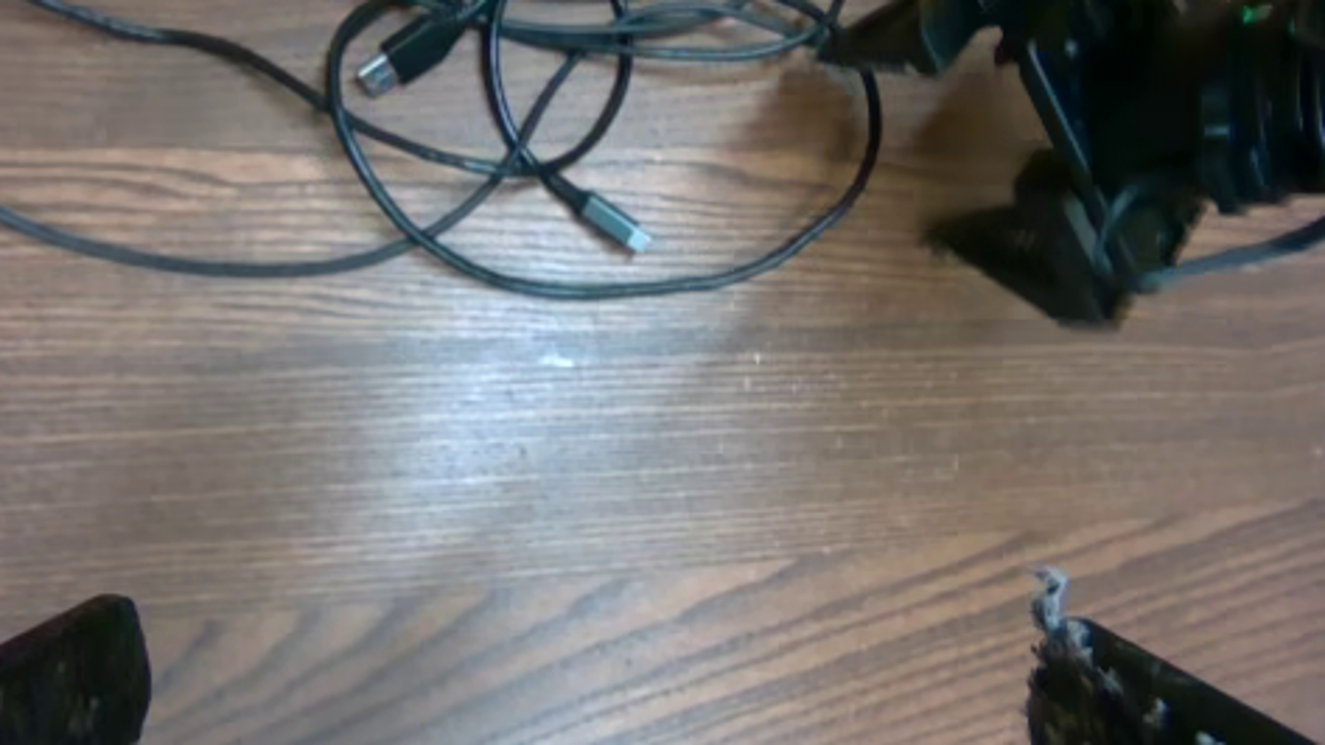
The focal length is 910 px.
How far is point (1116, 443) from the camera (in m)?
0.398
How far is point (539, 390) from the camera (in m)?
0.338
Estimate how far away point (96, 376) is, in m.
0.302
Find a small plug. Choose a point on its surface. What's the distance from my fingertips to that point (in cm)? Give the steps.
Where the fingertips would meet: pixel (593, 654), depth: about 9.5 cm
Small plug: pixel (415, 49), depth: about 33.7 cm
Ahead = object depth - fingertip depth = 33.7 - 9.5 = 24.2 cm
Right of the fingertips: about -6.8 cm
Down from the fingertips: about -13.8 cm
Total distance = sqrt(ahead^2 + right^2 + down^2) = sqrt(24.2^2 + (-6.8)^2 + (-13.8)^2) = 28.7 cm
